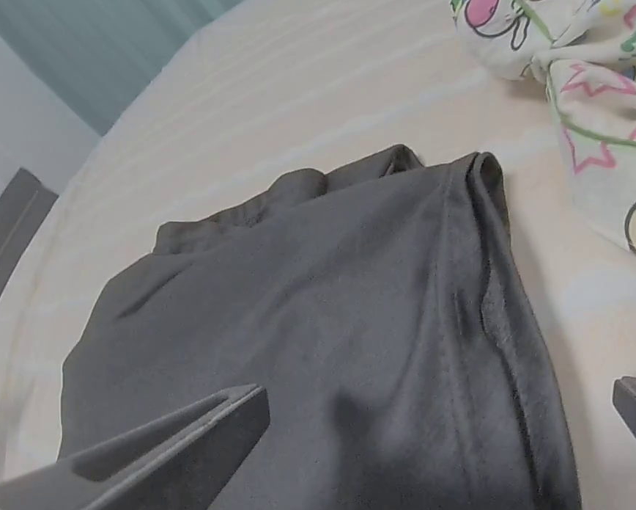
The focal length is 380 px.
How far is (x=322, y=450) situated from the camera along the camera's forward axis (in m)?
0.124

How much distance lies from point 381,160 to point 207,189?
0.196m

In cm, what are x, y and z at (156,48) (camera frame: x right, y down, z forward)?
(-85.1, -96.8, 172.2)

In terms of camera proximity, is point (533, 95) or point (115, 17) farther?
point (115, 17)

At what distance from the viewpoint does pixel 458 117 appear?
0.621 feet

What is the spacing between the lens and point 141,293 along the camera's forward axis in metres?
0.245

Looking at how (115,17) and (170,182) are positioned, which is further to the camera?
(115,17)

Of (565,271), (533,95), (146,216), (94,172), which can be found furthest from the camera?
(94,172)

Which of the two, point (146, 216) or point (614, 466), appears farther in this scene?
point (146, 216)

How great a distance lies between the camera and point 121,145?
73.6cm

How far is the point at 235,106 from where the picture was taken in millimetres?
426

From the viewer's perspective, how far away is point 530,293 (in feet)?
0.392

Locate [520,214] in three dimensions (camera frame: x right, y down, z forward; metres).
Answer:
(0.080, -0.015, 0.136)

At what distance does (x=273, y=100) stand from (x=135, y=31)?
1.800 metres

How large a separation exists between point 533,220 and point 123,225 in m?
0.430

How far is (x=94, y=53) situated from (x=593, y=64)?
2349 mm

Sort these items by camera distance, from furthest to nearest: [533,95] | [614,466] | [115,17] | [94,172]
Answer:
1. [115,17]
2. [94,172]
3. [533,95]
4. [614,466]

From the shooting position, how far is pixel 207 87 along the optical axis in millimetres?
566

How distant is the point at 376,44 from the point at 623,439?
0.332 m

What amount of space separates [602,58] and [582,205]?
53 millimetres

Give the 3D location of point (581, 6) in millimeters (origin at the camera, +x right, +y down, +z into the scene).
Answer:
(87, -86, 92)

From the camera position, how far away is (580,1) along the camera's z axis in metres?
0.093

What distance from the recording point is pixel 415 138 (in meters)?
0.202
